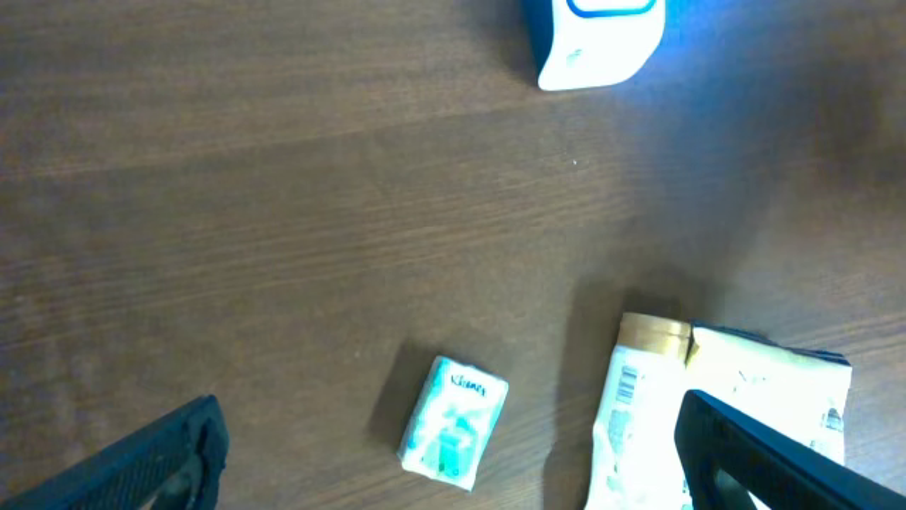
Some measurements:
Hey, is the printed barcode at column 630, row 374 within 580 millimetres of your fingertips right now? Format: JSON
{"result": true}
